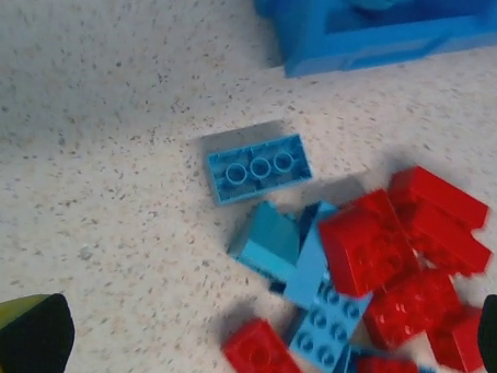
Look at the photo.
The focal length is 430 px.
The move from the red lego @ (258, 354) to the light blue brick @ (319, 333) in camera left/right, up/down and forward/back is 37mm to the right, 7mm up and 14mm forward.
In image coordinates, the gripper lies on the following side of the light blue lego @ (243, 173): right.
